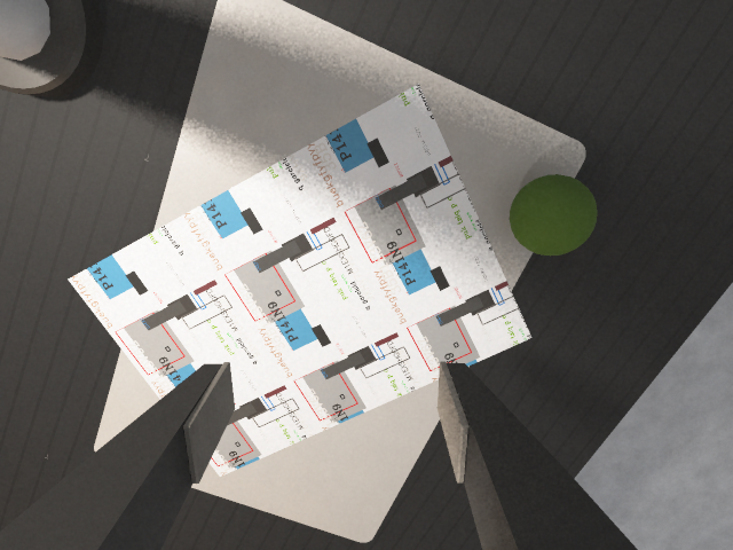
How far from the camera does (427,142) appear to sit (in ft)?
0.965

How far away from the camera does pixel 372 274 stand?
1.060ft

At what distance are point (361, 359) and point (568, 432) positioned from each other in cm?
19.2

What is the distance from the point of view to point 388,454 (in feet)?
1.224

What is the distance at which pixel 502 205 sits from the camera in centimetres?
30.7

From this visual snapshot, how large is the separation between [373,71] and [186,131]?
134 mm

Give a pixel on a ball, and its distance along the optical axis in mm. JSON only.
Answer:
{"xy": [553, 214], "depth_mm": 258}

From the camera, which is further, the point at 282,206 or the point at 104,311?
the point at 104,311

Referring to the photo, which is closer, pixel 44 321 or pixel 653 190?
pixel 653 190

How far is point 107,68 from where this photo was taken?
281mm

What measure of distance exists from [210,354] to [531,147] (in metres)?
0.290

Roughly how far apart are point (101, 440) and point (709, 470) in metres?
1.652

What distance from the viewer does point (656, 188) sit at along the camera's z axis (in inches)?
11.97

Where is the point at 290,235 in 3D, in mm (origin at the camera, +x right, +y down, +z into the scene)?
(-56, -29, 314)

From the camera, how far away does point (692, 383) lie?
1213 millimetres

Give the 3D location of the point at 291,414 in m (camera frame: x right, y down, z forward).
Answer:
(-0.064, 0.118, 0.361)

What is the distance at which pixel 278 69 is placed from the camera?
11.05 inches
